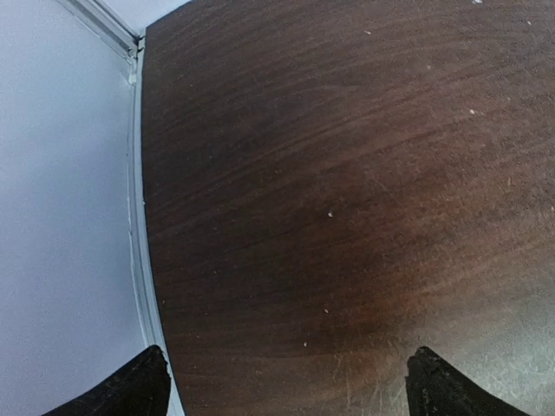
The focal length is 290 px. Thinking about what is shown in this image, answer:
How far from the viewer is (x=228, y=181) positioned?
217mm

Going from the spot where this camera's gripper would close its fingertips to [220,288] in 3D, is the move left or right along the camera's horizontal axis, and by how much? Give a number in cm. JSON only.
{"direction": "left", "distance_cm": 4.7}

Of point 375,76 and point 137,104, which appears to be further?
point 137,104

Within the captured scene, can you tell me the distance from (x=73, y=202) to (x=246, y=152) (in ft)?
0.539

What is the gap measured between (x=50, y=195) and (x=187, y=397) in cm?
20.1

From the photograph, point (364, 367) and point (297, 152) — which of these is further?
point (297, 152)

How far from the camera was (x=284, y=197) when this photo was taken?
201 mm

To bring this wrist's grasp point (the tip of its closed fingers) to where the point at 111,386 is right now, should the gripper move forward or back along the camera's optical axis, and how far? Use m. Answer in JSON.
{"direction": "back", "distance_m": 0.032}

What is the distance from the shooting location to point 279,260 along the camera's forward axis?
0.193 meters

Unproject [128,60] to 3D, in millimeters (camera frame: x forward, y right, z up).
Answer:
(329, -219, 219)

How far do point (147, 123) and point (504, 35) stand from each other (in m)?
0.348

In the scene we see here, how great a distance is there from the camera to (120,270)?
233mm

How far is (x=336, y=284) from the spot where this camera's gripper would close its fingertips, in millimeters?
92

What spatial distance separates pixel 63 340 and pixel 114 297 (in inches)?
2.46

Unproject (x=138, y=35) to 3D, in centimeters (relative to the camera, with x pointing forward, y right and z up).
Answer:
(34.2, -22.0, 27.1)

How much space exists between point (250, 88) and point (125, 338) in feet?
0.783

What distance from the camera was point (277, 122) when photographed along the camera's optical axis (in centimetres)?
21.5

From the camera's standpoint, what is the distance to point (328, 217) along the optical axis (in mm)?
189

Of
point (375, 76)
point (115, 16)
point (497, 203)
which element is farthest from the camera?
point (115, 16)

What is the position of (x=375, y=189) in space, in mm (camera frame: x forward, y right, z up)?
(183, 59, 18)

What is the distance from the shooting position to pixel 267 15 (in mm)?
248

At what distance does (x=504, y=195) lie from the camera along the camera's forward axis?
156mm

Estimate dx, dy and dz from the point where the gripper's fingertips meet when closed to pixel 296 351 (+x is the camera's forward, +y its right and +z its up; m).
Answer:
(0.084, 0.006, -0.035)

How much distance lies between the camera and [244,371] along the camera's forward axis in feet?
0.601

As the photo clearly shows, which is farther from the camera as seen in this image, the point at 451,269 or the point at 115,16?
the point at 115,16

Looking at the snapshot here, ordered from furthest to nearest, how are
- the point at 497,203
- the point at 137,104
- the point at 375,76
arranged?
the point at 137,104, the point at 375,76, the point at 497,203

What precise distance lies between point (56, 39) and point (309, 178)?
0.328 m
